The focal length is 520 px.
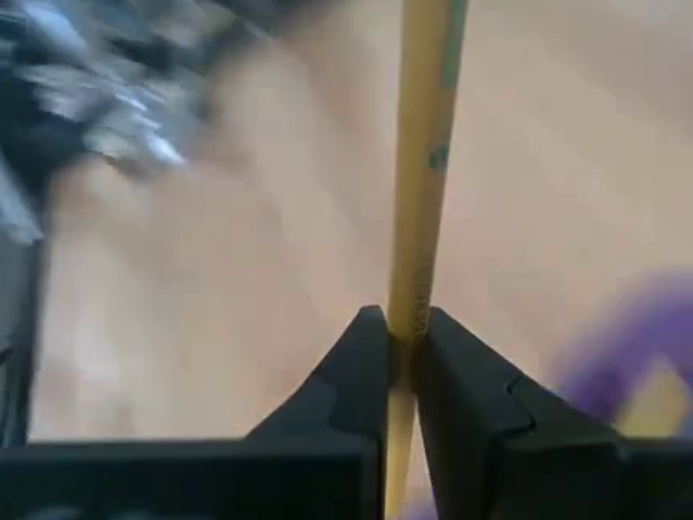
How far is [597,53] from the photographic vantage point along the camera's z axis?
1.135 feet

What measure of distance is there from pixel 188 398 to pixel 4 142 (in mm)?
418

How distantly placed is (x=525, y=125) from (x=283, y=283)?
0.191 meters

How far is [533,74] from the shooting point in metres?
0.363

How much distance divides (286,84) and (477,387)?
1.573ft

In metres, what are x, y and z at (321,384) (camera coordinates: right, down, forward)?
(-0.003, 0.017, 0.072)

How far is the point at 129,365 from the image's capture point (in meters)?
0.376

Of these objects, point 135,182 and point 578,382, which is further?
point 135,182

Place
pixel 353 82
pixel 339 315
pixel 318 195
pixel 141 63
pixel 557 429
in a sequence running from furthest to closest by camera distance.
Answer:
pixel 141 63
pixel 353 82
pixel 318 195
pixel 339 315
pixel 557 429

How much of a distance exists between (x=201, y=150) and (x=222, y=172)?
5.7cm

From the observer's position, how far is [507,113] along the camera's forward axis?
1.156ft

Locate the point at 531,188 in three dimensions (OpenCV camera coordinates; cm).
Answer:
(11.1, -4.3, 30.8)

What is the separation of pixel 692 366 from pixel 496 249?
112 millimetres

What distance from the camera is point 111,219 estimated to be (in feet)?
1.660

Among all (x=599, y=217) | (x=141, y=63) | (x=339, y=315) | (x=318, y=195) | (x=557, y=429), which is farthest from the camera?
(x=141, y=63)

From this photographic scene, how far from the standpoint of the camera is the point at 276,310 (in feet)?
1.127

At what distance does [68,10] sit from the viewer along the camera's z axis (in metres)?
0.447

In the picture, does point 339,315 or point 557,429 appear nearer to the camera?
point 557,429

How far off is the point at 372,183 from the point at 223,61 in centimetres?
32.1

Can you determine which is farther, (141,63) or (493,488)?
(141,63)

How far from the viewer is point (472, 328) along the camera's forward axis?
27.5 cm

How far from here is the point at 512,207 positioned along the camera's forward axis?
0.307 m

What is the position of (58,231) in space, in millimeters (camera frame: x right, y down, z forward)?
(-293, -29, 540)
